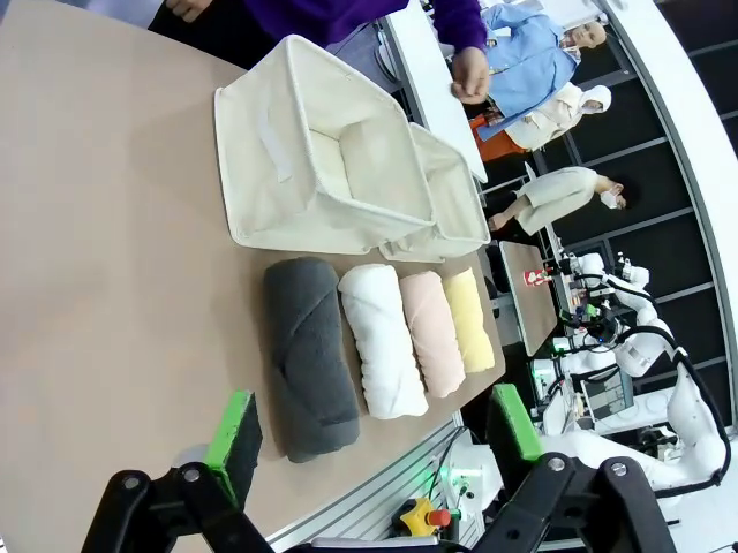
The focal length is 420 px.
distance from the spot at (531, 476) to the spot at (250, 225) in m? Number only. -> 0.411
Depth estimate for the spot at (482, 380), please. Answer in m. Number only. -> 0.968
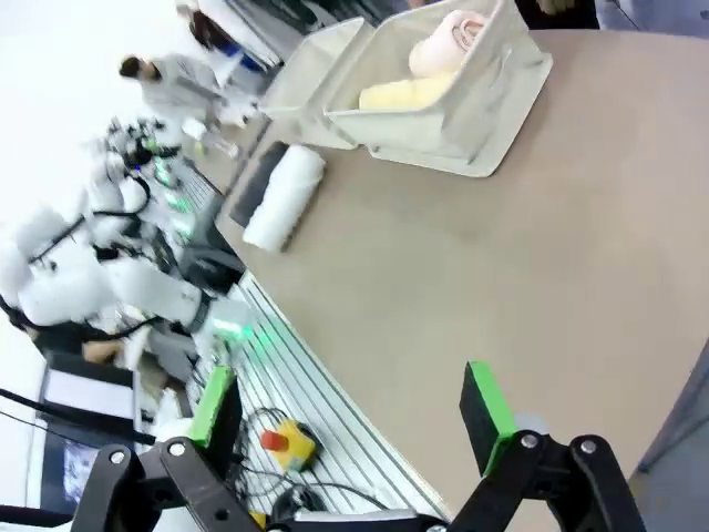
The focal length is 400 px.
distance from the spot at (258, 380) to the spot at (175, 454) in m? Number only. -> 0.916
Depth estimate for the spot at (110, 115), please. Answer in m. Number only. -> 3.452
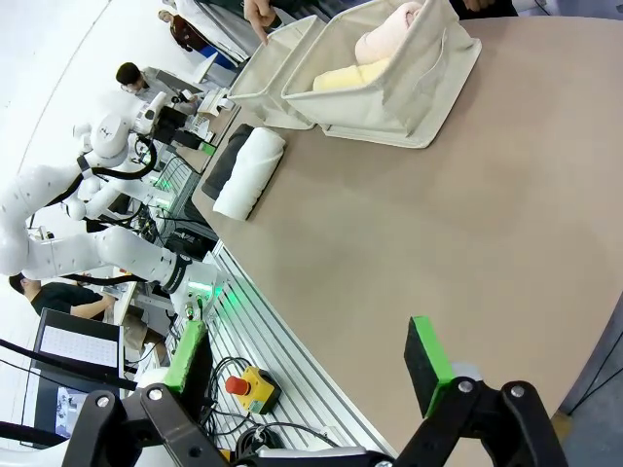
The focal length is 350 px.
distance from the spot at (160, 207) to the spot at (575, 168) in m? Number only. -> 2.227
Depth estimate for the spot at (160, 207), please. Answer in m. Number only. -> 2.120
